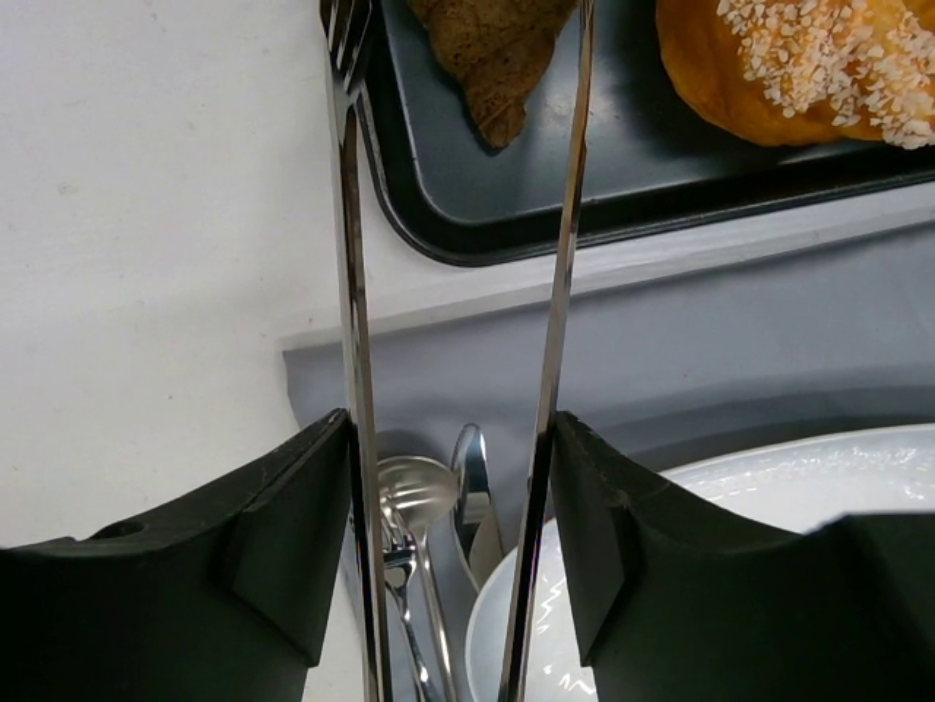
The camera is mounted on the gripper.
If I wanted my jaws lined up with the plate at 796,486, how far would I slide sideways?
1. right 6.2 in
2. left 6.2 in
1. right 6.2 in

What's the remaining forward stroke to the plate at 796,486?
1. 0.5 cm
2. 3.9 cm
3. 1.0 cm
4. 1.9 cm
2. 3.9 cm

